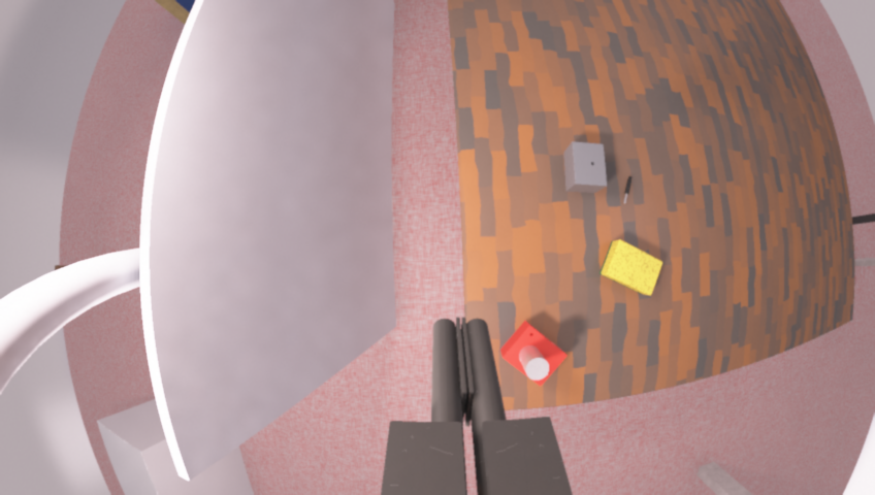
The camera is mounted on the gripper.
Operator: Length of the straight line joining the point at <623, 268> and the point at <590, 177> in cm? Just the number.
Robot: 14.5
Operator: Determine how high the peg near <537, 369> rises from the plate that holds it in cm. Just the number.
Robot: 6.4
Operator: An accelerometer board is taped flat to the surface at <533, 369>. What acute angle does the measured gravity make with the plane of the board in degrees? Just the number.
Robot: 90
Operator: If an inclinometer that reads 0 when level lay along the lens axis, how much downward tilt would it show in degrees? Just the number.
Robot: 83
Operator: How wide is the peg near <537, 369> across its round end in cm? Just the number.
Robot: 3.0
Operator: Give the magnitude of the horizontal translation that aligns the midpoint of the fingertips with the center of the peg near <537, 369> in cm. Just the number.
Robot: 13.4
